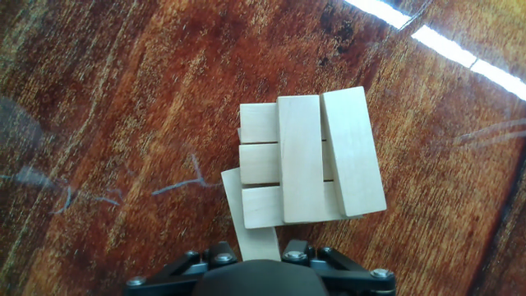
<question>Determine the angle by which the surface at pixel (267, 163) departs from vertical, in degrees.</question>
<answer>89 deg.</answer>
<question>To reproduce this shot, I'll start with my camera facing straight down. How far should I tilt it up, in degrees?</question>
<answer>4 deg.</answer>
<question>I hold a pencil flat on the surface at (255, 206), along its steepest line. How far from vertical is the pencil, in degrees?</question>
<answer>88 deg.</answer>
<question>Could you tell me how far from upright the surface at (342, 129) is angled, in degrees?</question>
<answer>87 deg.</answer>
